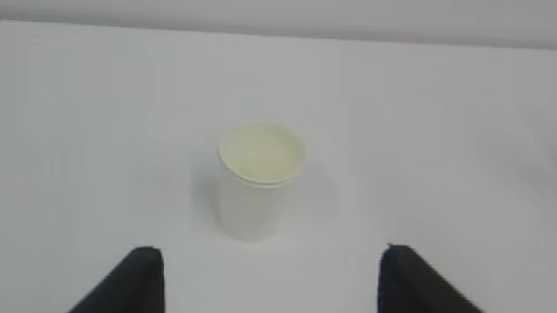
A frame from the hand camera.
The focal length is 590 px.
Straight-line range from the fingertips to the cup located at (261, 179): 0.362 meters.
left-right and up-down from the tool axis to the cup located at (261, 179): Left: 0.005 meters / down: 0.134 meters.
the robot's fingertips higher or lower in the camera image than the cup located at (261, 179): Lower.
